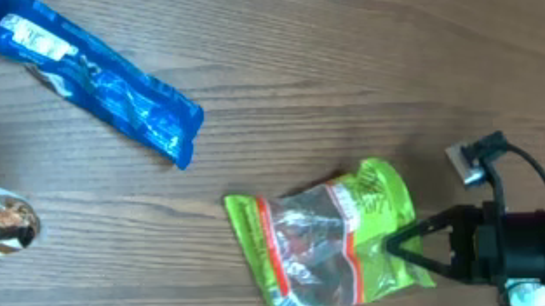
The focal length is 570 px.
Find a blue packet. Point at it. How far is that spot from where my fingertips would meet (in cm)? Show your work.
Where the fingertips would meet: pixel (252, 287), depth ≈ 9.5 cm
Blue packet: pixel (18, 28), depth ≈ 40.1 cm
Forward = object depth − fingertip depth = 40.1 − 9.5 = 30.6 cm
Right of the fingertips ≈ -17.0 cm
Down from the fingertips ≈ -7.6 cm
Distance = √(forward² + right² + down²) = √(30.6² + (-17.0)² + (-7.6)²) = 35.8 cm
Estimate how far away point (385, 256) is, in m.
0.537
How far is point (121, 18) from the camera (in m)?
0.470
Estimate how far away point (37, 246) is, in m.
0.426
